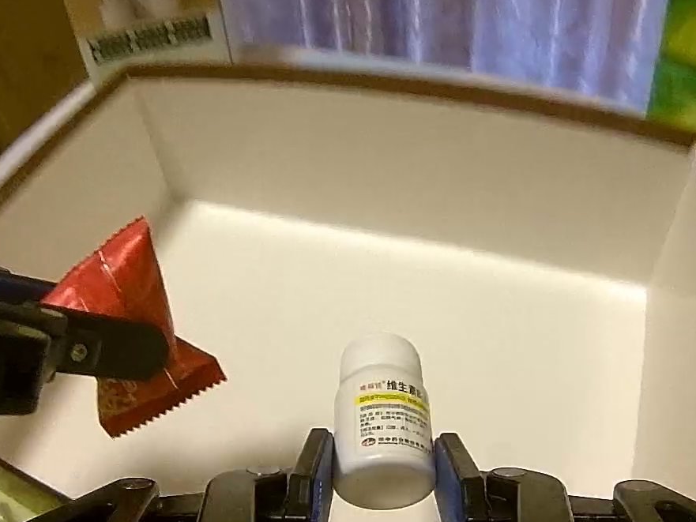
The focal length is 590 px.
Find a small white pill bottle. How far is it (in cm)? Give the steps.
Location: (385, 418)
Endpoints: (334, 422), (431, 421)
Apparent span = sqrt((431 - 334)^2 + (422 - 421)^2) = 97 px
Real span ≈ 2.2 cm
Distance = focal length * real span / apparent span = 590 * 2.2 / 97 = 13.4 cm
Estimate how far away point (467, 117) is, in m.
0.29
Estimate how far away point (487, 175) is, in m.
0.32
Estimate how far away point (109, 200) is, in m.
0.35
